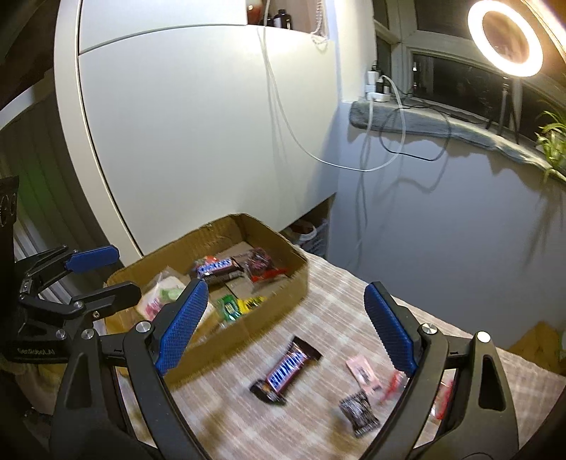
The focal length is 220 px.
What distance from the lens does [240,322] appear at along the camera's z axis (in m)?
0.198

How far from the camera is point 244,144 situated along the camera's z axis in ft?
1.362

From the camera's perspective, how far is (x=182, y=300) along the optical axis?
87mm

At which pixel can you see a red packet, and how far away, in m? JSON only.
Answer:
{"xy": [392, 385], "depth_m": 0.161}

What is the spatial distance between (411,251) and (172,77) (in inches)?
30.72

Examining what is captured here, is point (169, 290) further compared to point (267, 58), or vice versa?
point (267, 58)

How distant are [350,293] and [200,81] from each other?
40.7cm

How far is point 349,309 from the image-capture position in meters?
0.258

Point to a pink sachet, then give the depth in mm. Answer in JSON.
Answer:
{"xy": [362, 371], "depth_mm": 186}

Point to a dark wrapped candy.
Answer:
(358,411)

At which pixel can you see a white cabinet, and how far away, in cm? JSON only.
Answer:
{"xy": [195, 124], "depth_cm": 32.2}

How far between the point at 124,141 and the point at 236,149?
218mm

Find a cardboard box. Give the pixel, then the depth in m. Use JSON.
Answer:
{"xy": [268, 300], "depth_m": 0.214}

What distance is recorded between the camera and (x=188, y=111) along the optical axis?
0.995 ft

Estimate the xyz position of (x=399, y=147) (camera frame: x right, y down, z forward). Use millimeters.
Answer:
(320, -209, 516)

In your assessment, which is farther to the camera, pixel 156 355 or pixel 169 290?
pixel 169 290

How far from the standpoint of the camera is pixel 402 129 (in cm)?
47.7

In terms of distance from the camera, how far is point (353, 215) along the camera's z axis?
75.7 centimetres

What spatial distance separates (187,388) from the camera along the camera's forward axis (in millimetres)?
177

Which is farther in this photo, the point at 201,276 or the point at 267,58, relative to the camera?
the point at 267,58

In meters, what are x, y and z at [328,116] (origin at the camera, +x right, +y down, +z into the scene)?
(0.130, -0.311, 0.572)

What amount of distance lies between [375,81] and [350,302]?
732 mm
